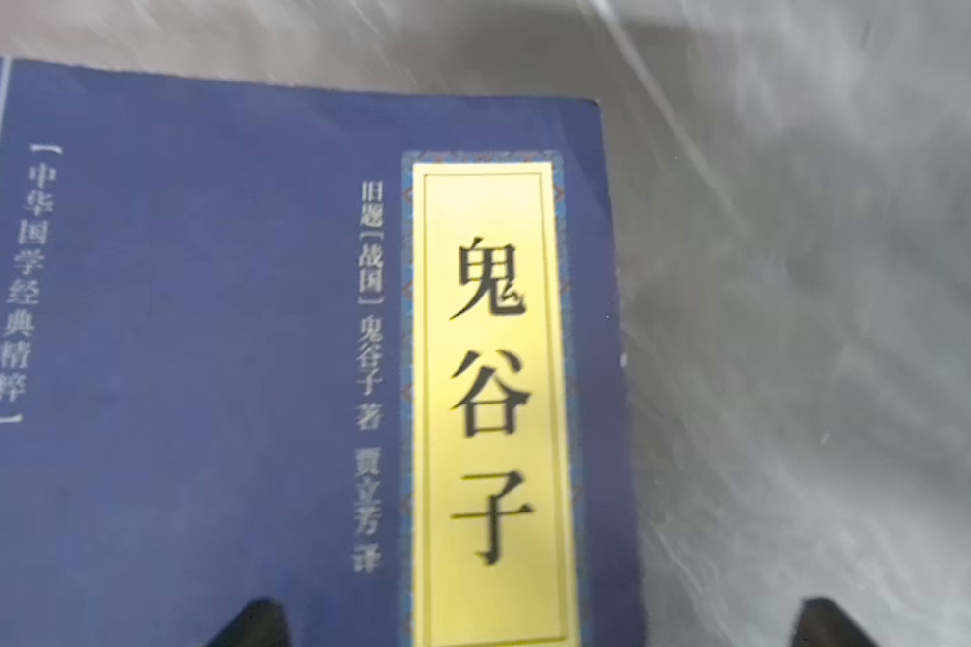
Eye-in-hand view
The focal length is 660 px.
[request] After a pan to centre the blue book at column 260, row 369 that goes twice as far as needed, on which side of centre does the blue book end up, left or right?
[reply] Right
[request] If this photo were mirrored left to right, would the blue book end up on the right half?
[reply] Yes
